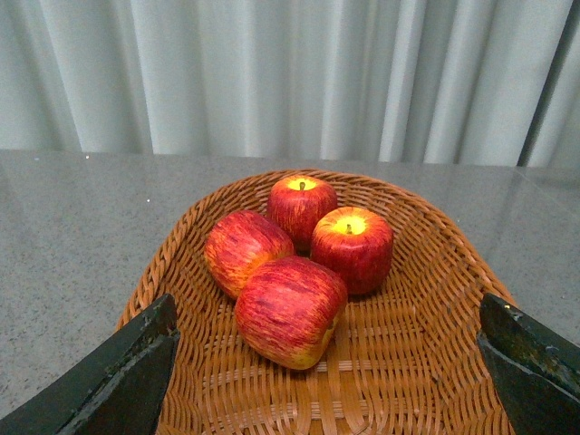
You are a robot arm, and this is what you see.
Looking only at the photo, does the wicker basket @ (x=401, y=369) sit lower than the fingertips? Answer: Yes.
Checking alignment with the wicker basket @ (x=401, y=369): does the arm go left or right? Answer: That's right.
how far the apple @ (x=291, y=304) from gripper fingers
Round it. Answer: approx 12 cm
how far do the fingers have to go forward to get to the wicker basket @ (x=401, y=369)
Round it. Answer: 9 cm or so.
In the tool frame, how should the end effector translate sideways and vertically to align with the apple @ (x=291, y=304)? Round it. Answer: Shift 1 cm to the left and 8 cm down.
